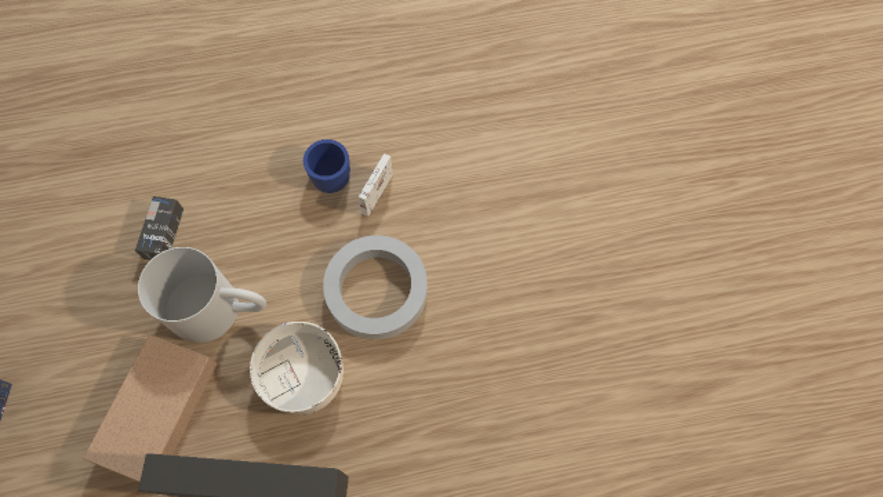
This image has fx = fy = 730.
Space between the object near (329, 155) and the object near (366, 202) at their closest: 0.030 meters
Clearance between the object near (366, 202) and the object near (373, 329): 0.033 meters
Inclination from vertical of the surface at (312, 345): 90 deg
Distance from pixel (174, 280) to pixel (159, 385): 0.114 meters
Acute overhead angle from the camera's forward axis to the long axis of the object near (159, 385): 19 deg
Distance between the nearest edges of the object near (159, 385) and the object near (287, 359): 0.044 meters
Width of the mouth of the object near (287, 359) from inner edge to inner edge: 0.087 meters
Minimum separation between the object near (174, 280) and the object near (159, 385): 0.010 meters
